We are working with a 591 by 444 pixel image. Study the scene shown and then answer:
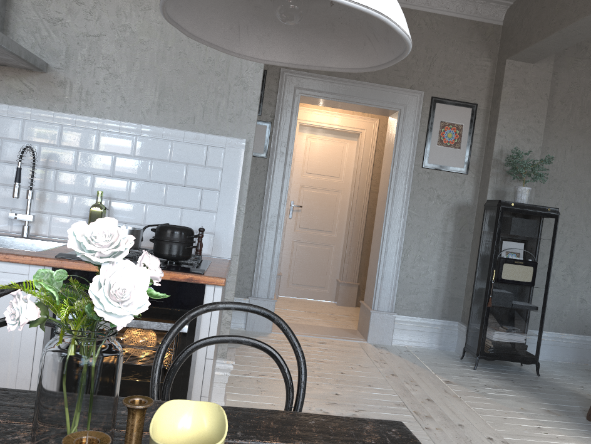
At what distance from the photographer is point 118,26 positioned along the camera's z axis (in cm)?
302

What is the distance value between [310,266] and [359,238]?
73cm

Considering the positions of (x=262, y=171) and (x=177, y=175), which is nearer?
(x=177, y=175)

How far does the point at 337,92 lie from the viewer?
5083 mm

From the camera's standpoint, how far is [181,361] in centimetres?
143

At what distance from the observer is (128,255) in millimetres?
2455

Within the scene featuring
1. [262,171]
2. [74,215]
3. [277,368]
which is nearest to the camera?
[74,215]

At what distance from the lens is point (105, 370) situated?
938 millimetres

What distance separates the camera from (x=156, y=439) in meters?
0.78

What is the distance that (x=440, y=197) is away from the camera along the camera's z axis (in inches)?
206

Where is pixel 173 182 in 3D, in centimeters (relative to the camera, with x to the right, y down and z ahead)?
(-66, -22, 303)

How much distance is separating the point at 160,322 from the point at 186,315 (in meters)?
0.90

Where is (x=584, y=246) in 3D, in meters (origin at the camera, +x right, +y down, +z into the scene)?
(2.86, 0.24, 5.37)

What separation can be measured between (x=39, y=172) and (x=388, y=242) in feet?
10.4

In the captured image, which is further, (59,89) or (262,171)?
(262,171)

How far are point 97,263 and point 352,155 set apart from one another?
6412 mm

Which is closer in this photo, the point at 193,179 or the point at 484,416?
the point at 193,179

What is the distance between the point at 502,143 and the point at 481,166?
301 millimetres

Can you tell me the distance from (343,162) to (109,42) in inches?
174

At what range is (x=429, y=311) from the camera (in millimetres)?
5266

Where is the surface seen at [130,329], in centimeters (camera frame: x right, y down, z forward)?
(-69, 45, 234)

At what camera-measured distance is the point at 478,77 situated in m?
5.21

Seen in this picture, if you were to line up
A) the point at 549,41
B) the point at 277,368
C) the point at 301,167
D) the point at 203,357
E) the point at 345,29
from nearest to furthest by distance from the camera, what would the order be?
the point at 345,29
the point at 203,357
the point at 277,368
the point at 549,41
the point at 301,167
